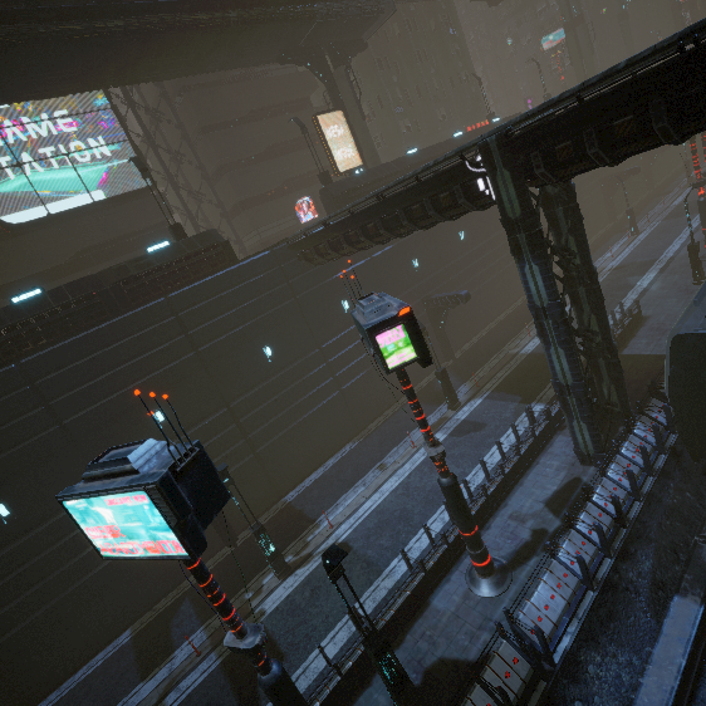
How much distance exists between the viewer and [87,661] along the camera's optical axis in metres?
16.9

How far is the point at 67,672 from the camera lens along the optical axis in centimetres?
1652

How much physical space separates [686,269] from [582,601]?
24883 mm

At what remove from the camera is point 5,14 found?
596 inches

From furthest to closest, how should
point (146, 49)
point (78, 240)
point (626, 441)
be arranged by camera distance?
point (78, 240), point (146, 49), point (626, 441)

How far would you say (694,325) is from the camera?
66.6 feet

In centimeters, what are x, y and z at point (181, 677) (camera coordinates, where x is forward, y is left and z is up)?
(1423, 595, -1124)

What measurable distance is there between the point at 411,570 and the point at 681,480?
31.5ft

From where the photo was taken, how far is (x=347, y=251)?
62.6 feet

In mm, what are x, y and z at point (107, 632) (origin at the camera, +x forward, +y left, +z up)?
(17296, 10405, -11812)

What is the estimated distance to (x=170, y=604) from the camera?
17851 millimetres

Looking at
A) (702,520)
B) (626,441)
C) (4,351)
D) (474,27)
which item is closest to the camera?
(702,520)

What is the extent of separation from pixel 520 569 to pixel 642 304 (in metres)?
19.7

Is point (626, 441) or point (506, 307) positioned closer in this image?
point (626, 441)

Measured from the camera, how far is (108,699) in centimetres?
1472

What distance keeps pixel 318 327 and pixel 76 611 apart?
54.2 ft

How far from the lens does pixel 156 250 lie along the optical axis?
1899 cm

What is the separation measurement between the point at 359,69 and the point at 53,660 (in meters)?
47.4

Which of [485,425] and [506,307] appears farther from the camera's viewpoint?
[506,307]

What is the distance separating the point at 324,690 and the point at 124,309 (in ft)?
52.3

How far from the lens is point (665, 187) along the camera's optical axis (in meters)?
47.8

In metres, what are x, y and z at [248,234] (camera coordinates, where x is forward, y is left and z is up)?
(33.60, 8.87, 10.05)

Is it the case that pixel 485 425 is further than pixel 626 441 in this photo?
Yes
